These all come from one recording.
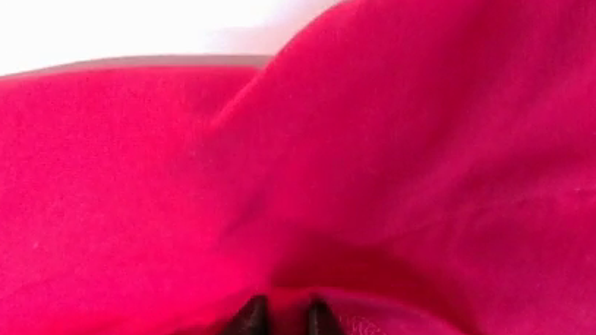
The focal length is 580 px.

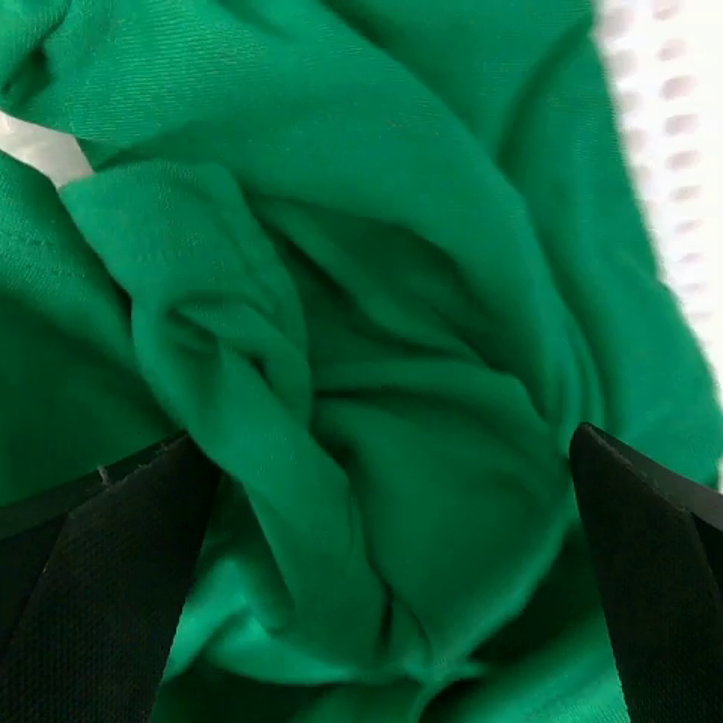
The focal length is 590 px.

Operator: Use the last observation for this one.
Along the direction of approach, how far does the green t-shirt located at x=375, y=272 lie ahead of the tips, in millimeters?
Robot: 15 millimeters
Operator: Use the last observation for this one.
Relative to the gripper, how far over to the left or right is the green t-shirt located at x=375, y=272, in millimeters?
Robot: 4 millimeters to the left
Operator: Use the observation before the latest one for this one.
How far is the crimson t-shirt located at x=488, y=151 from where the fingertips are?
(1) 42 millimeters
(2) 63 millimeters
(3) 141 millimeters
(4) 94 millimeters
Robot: (2) 63 millimeters
